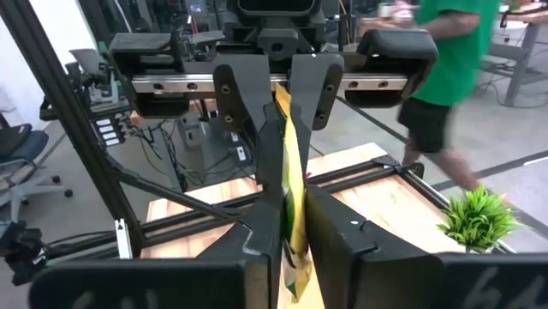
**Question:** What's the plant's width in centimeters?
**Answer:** 11.3

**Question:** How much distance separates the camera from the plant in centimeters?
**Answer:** 46.9

